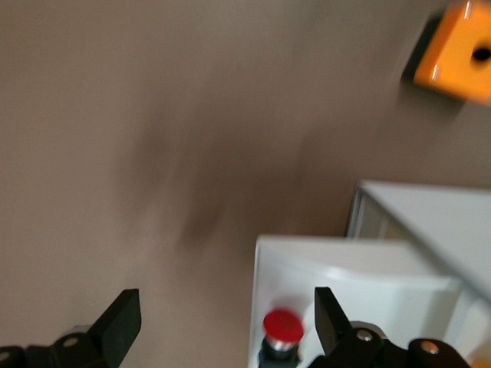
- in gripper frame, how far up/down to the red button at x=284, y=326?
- 7.9 cm down
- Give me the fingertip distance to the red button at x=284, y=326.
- 13.1 cm
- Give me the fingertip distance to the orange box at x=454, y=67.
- 31.4 cm
